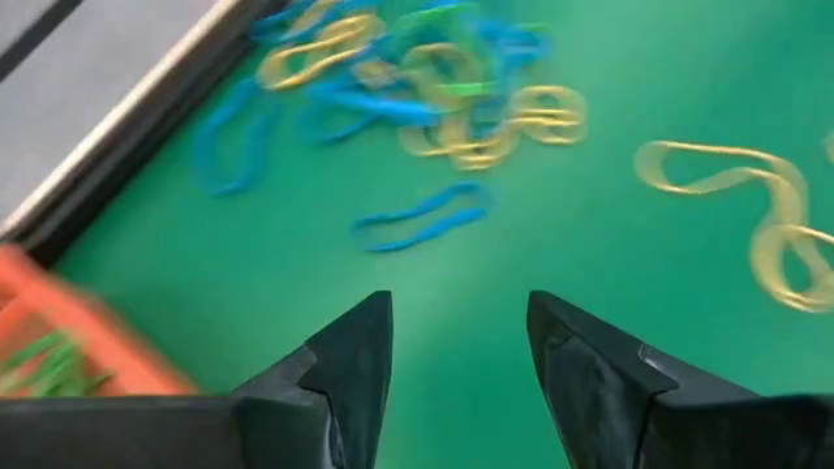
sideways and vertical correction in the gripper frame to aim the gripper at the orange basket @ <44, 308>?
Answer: It's 179 mm left and 38 mm down.
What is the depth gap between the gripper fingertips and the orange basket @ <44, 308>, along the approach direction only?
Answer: 68 mm in the pointing direction.
